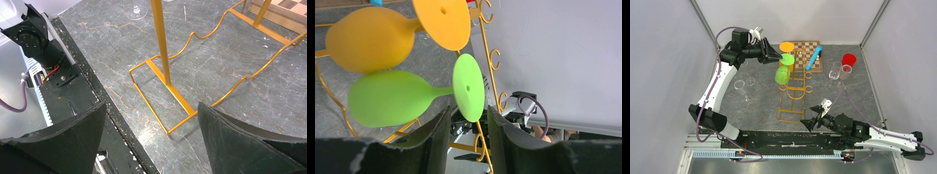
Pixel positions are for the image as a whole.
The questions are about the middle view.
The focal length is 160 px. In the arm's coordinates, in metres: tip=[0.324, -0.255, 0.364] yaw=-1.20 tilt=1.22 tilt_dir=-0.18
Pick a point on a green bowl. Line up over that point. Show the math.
Green bowl: pixel (387, 98)
Where the gripper would land: (418, 103)
Offset right in the picture ≈ -0.024 m
Offset up in the picture ≈ 0.008 m
Picture right, in the arm's axes = (cos(yaw), sin(yaw)) = (cos(-1.20), sin(-1.20)) = (0.362, -0.932)
Picture up, in the arm's axes = (-sin(yaw), cos(yaw)) = (0.932, 0.362)
Move = offset right · picture right + offset up · picture up = -0.024 · (0.362, -0.932) + 0.008 · (0.932, 0.362) = (-0.001, 0.025) m
Goal = tip + move = (0.324, -0.255) + (-0.001, 0.025) = (0.323, -0.230) m
Length of the move = √((-0.001)² + 0.025²) = 0.025 m
Already lined up (within 0.02 m)? 0.025 ≥ 0.02, so no
